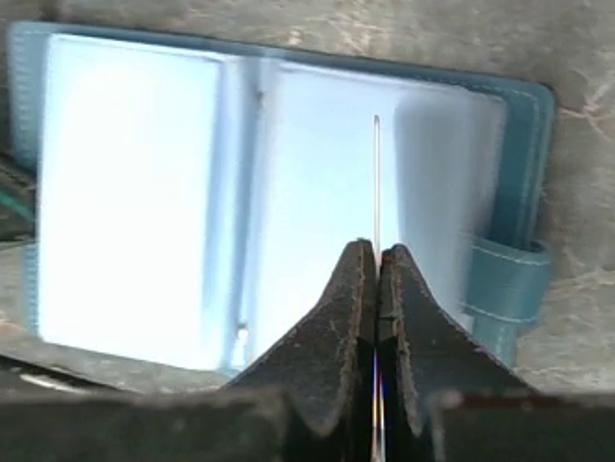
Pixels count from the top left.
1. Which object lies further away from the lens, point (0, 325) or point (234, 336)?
point (0, 325)
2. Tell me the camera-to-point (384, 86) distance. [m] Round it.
~0.18 m
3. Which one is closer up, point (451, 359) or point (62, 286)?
point (451, 359)
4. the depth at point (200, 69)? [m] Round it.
~0.21 m
